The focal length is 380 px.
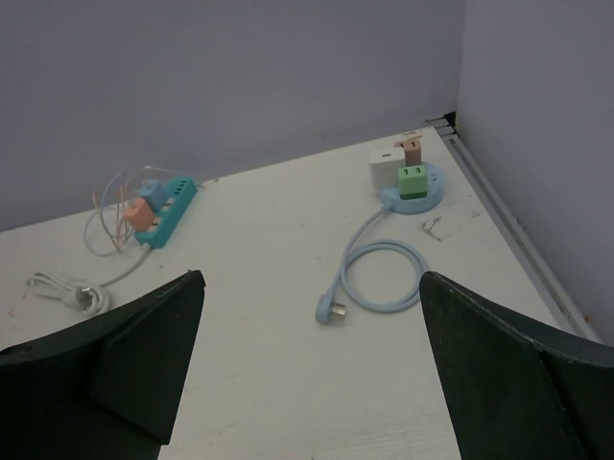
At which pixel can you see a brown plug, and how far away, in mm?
(412,149), 580 mm

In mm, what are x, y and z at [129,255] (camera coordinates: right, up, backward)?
(-329, -34, -666)

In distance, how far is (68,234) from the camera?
0.745 metres

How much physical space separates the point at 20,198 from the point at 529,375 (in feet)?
3.201

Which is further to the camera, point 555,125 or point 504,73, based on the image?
point 504,73

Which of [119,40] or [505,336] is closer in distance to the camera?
[505,336]

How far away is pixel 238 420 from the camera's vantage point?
0.437 metres

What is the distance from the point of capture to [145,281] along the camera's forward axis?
24.24 inches

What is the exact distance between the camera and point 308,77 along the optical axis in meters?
0.671

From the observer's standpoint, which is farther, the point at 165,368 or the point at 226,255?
the point at 226,255

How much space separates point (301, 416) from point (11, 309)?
55.2 cm

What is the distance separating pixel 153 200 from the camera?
2.190 ft

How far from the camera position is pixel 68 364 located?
68 mm

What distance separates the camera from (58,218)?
79.2cm

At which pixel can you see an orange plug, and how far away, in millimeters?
[140, 214], 638 millimeters

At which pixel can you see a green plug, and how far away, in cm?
(413, 181), 55.5 cm

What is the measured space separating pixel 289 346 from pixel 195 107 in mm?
465

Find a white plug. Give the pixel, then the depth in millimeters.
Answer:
[386, 170], 574 millimeters

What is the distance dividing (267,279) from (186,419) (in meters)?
0.212

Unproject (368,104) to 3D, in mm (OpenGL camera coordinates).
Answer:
(104, 253, -726)

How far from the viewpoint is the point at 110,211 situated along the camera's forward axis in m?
0.768
